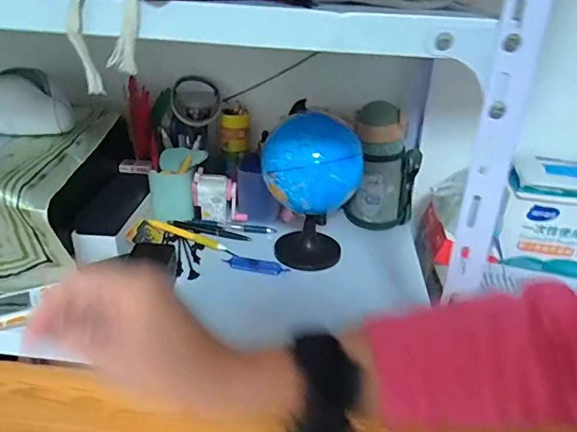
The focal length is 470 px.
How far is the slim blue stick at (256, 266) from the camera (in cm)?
66.0
